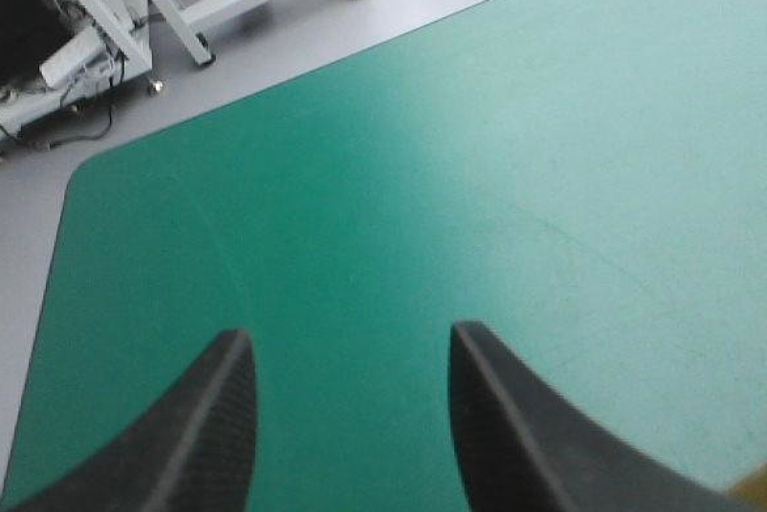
Operator: From the camera, how far is the box at [753, 490]? Give it in millimetres. Leave out the unit.
Robot: 296
Operator: For alignment with the box at [753, 490], is a left correction of the hand required?
Robot: nope
Operator: Vertically, in the gripper's view, how far is the box at [753, 490] from the jaws' center line? Give it in millimetres. Leave out the unit. Positive means down.
Robot: 155
